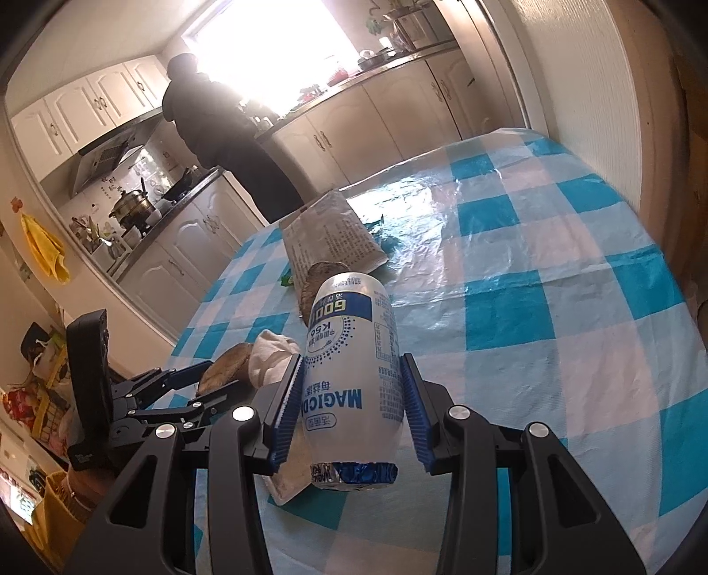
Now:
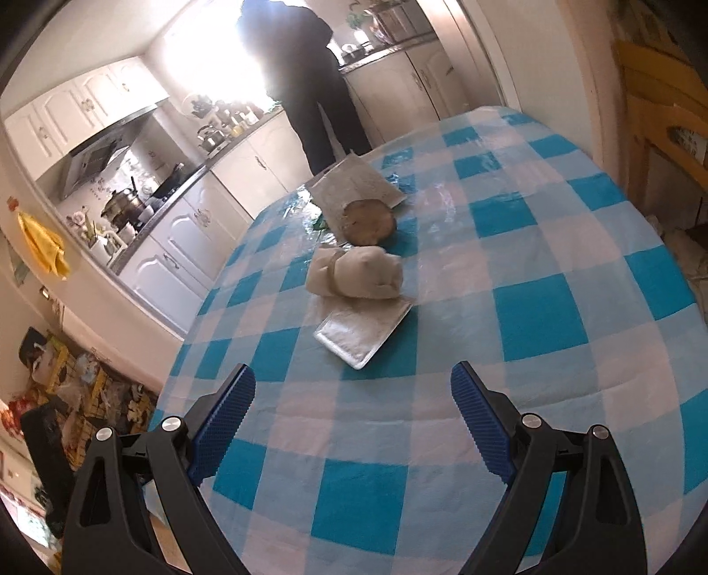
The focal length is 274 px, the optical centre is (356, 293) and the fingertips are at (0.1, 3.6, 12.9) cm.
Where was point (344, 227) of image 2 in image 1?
[303, 299]
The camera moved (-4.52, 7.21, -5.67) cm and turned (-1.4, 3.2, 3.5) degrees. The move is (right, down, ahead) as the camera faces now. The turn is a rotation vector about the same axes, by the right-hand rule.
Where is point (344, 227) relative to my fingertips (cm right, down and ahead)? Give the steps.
In image 1: (303, 299)
Lens distortion: small
Without the rotation = (303, 299) rotated by (1.4, -3.2, -3.5) degrees = (287, 296)
Parallax in y = 296 - 227 = 69 px
Pixels from centre = 296 - 293 = 3 px
Depth = (focal length · move down - pixels from centre · move ahead) / parallax = (274 · 7.21 - 3 · (-5.67)) / 69 = (1975.54 - (-17.01)) / 69 = 1992.55 / 69 = 28.9 cm
Right of the camera = (x - centre x) · depth / focal length = (344 - 356) · 28.9 / 274 = -1.3 cm
Down from the camera = (y - centre y) · depth / focal length = (227 - 293) · 28.9 / 274 = -7.0 cm
From the fingertips = (right, down, depth) - fingertips = (-1.3, -7.0, 28.9) - (0.1, 3.6, 12.9) = (-1.4, -10.6, 16.0) cm
If I closed now, would that point be between the fingertips? no
